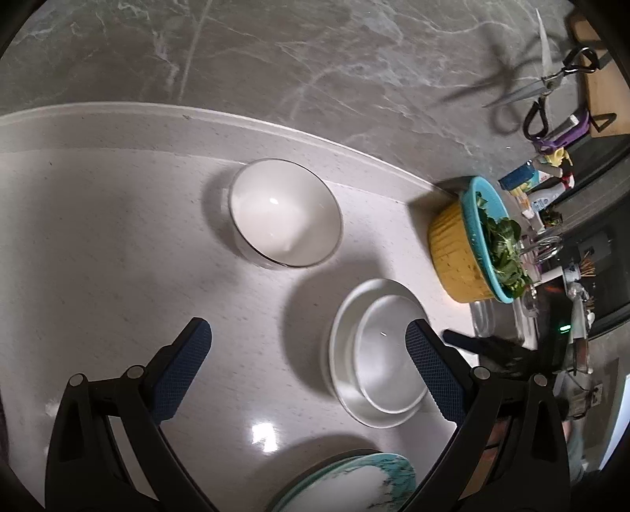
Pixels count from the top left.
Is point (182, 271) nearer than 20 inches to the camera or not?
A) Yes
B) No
A
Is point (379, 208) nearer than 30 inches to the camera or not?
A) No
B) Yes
B
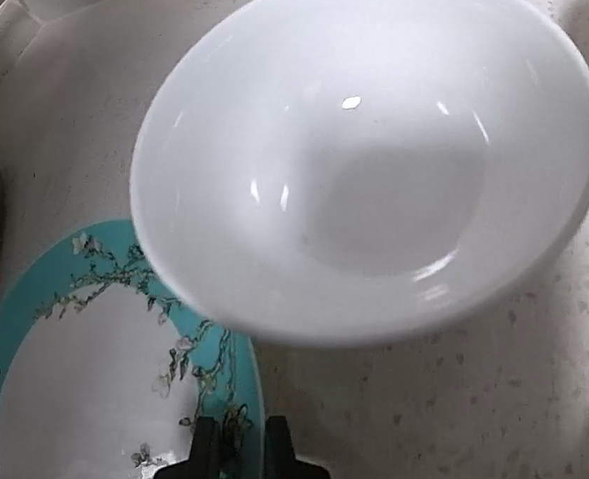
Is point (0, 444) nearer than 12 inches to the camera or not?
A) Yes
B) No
A
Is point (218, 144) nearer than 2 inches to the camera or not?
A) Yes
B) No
B
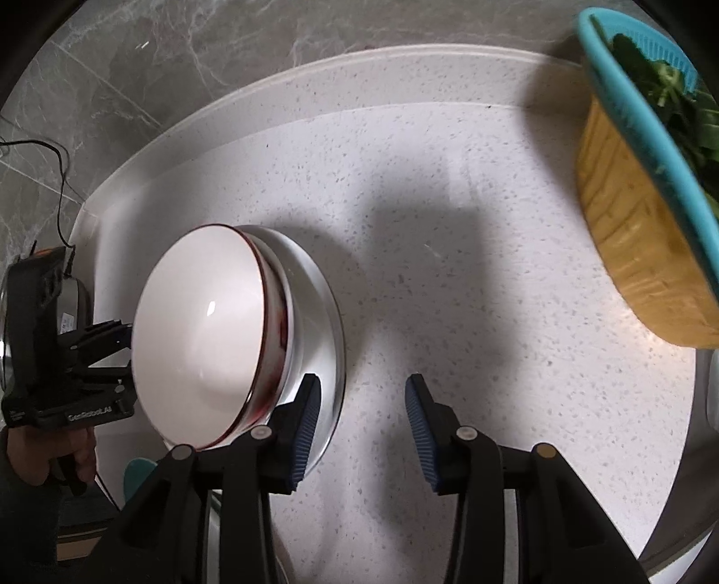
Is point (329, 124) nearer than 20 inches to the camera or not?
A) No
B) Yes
B
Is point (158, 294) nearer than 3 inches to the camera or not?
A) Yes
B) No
B
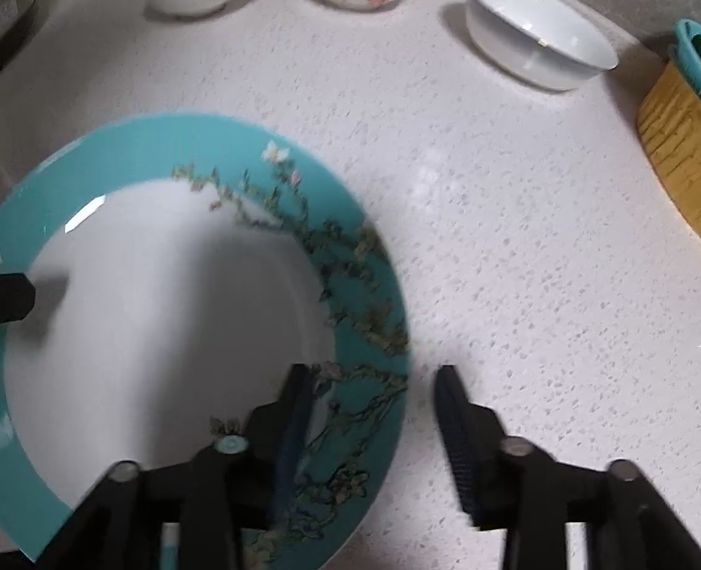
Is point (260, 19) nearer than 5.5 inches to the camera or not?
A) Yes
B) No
B
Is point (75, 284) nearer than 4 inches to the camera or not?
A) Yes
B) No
B
